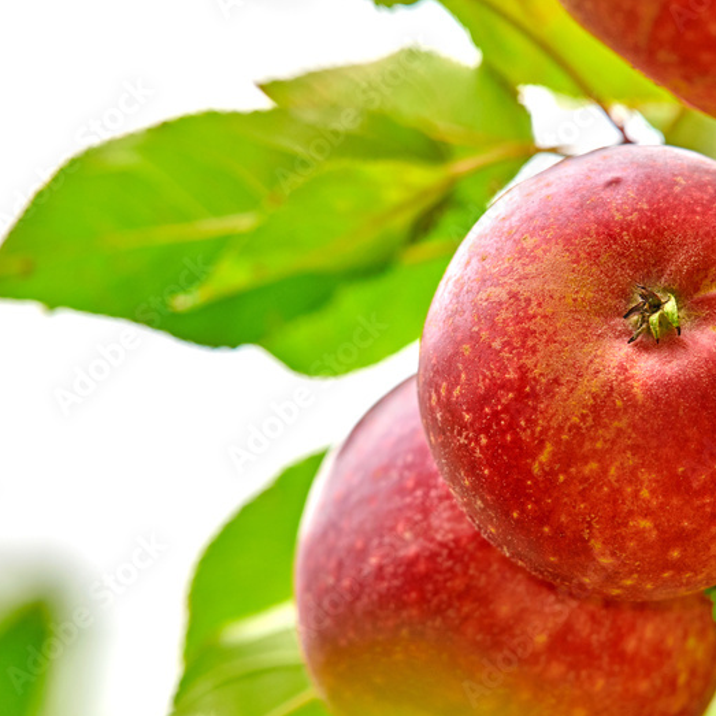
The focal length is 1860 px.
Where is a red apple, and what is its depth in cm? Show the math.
Location: (633, 375)
Edges: (624, 149), (645, 597)
Size in the image = sqrt((645 - 624)^2 + (597 - 149)^2) = 448 px
Physical size: about 6.4 cm
Distance from the camera = focal length * physical size / size in the image = 1860 * 6.4 / 448 = 26.6 cm
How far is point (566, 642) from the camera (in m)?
0.314
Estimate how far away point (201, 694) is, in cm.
38.8
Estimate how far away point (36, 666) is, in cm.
25.9
